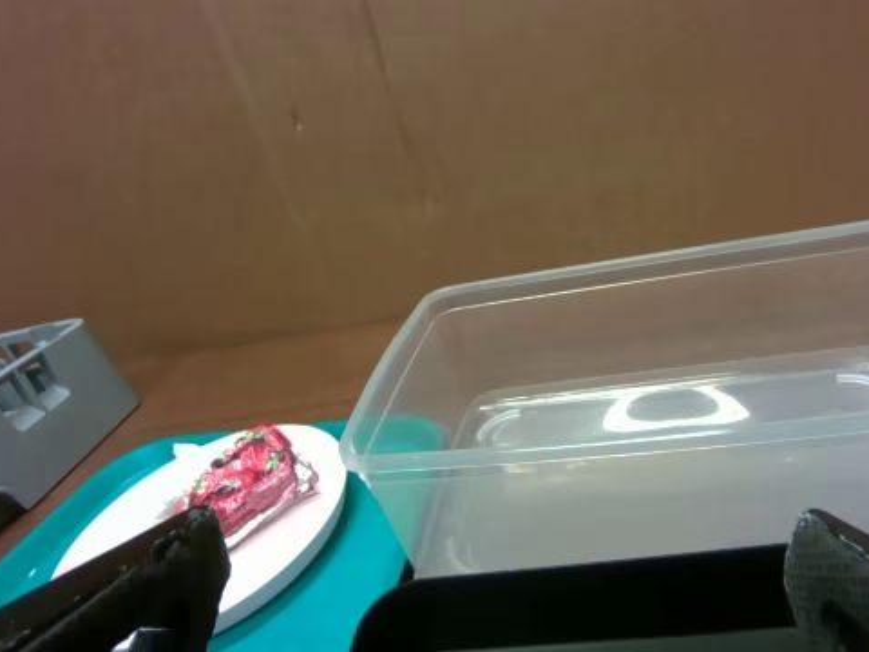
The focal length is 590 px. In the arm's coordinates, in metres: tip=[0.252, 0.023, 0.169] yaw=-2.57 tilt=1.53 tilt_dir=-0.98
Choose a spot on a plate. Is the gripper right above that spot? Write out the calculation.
Plate: at (281, 546)
Going straight down, the gripper lands: below the image
Gap right in the image ≈ -0.181 m
Gap up in the image ≈ 0.186 m
Image right, in the arm's axes = (cos(yaw), sin(yaw)) = (cos(-2.57), sin(-2.57)) = (-0.841, -0.541)
Image up, in the arm's axes = (-sin(yaw), cos(yaw)) = (0.541, -0.841)
Move = gap right × image right + gap up × image up = -0.181 × (-0.841, -0.541) + 0.186 × (0.541, -0.841) = (0.253, -0.059) m
New position = tip + move = (0.252, 0.023) + (0.253, -0.059) = (0.505, -0.036) m
Distance to move = √(0.253² + (-0.059)²) = 0.260 m
Lined up (within 0.02 m)? 0.260 ≥ 0.02, so no
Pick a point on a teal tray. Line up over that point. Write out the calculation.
Teal tray: at (310, 618)
Going straight down, the gripper lands: below the image
Gap right in the image ≈ -0.150 m
Gap up in the image ≈ 0.138 m
Image right, in the arm's axes = (cos(yaw), sin(yaw)) = (cos(-2.57), sin(-2.57)) = (-0.841, -0.541)
Image up, in the arm's axes = (-sin(yaw), cos(yaw)) = (0.541, -0.841)
Move = gap right × image right + gap up × image up = -0.150 × (-0.841, -0.541) + 0.138 × (0.541, -0.841) = (0.201, -0.035) m
New position = tip + move = (0.252, 0.023) + (0.201, -0.035) = (0.453, -0.012) m
Distance to move = √(0.201² + (-0.035)²) = 0.204 m
Lined up already (within 0.02 m)? 0.204 ≥ 0.02, so no
